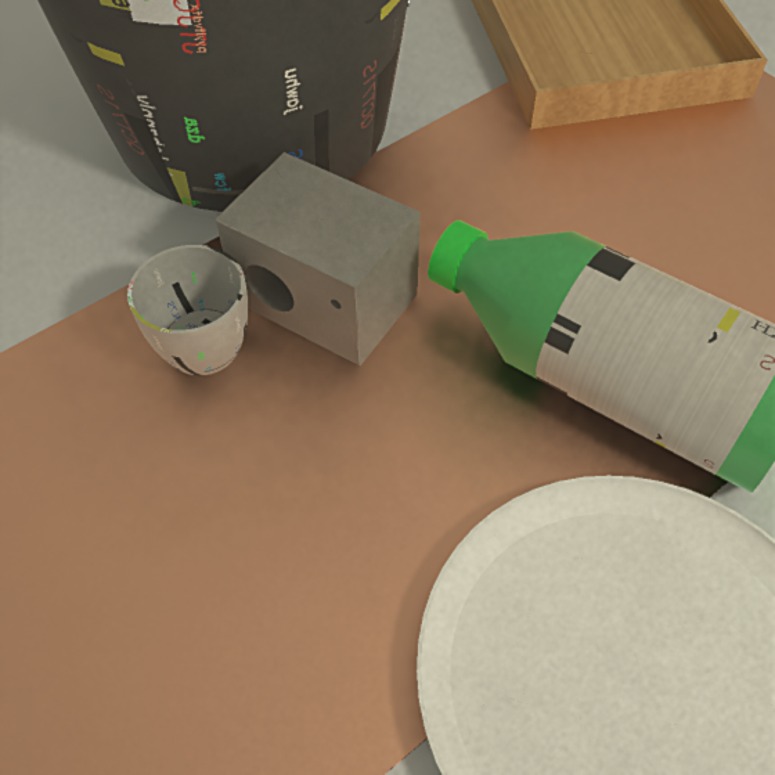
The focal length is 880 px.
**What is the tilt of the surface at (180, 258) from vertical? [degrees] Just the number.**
2

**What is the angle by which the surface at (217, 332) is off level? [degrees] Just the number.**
88

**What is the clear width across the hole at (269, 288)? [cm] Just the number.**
3

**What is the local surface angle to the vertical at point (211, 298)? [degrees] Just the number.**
17

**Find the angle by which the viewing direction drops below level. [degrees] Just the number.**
55

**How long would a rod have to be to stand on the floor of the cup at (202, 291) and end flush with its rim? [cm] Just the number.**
4

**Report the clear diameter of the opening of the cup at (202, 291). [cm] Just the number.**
5

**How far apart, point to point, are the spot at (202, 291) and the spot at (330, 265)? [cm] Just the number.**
8

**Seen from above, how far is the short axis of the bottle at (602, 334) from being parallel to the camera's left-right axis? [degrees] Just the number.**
54

